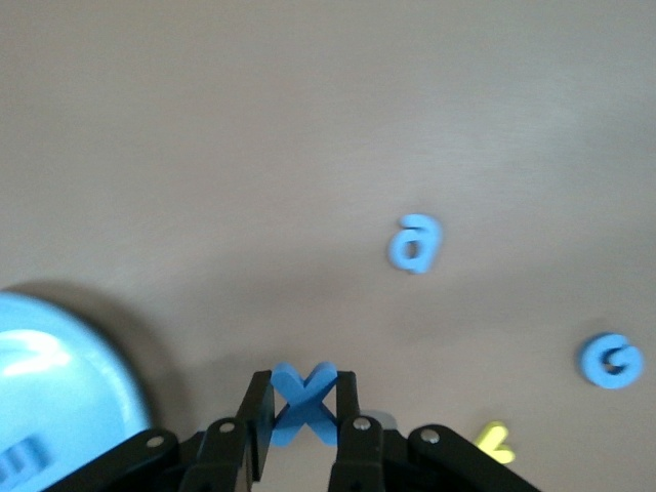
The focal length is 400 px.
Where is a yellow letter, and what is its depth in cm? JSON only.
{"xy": [496, 442], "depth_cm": 22.9}
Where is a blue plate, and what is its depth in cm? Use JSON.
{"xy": [62, 360], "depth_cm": 24.6}
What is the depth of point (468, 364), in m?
0.240
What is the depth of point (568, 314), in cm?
23.5
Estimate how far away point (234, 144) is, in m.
0.241
